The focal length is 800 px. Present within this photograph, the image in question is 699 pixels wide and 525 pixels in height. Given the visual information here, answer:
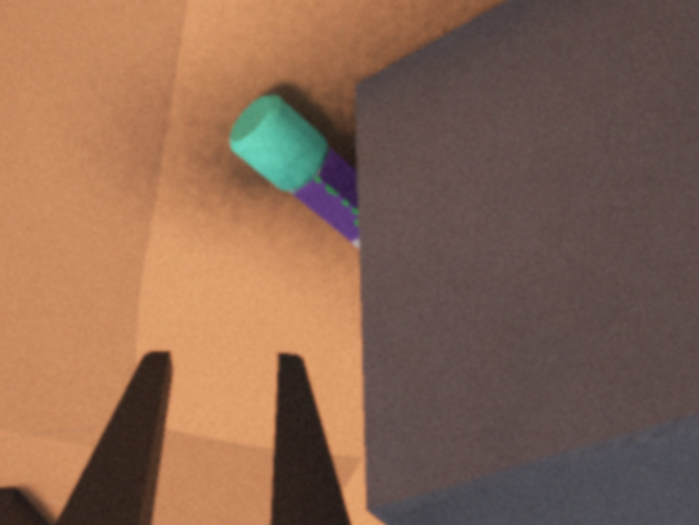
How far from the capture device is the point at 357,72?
11.6 cm

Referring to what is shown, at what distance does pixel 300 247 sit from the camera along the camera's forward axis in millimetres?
141

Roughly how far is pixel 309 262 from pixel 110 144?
0.135ft

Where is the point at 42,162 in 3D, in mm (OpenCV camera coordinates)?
(-50, -16, 127)

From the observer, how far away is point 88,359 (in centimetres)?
16.5

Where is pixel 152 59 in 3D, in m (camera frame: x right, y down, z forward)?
(-0.029, -0.030, 0.113)

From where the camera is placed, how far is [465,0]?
4.24 inches

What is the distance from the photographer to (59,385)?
17.1cm

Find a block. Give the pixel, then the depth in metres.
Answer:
[580, 292], 0.072 metres

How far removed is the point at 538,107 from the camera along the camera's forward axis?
3.54 inches

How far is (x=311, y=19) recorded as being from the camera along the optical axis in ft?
0.358

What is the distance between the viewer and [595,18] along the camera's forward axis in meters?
0.094
